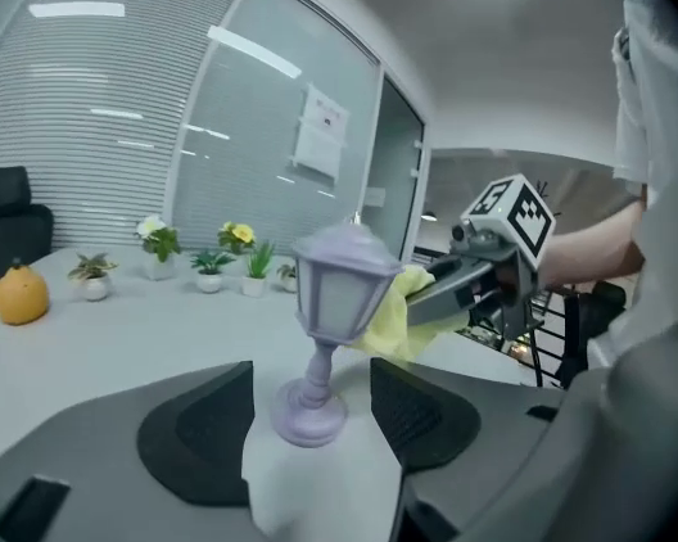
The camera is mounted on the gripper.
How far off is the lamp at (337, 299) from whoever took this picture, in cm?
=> 11.6
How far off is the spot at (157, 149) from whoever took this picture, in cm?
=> 47.4
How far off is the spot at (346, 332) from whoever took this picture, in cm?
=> 12.5
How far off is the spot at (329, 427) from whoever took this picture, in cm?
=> 14.8
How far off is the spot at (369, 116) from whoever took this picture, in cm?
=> 122.0
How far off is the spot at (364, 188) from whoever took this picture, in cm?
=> 138.1
